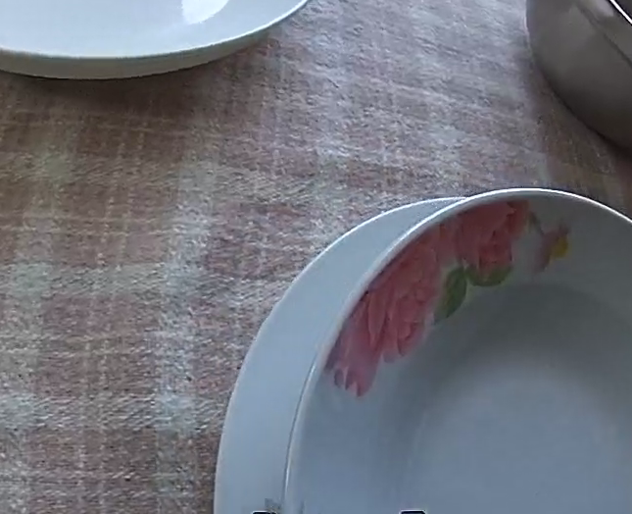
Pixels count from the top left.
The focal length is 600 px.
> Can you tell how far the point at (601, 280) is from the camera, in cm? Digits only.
17.7
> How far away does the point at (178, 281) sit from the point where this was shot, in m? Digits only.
0.175
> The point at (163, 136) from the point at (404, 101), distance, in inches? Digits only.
4.0
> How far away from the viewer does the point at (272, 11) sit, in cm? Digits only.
21.1
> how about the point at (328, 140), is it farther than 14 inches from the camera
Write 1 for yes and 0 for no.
0
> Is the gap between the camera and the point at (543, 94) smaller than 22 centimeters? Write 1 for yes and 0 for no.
0
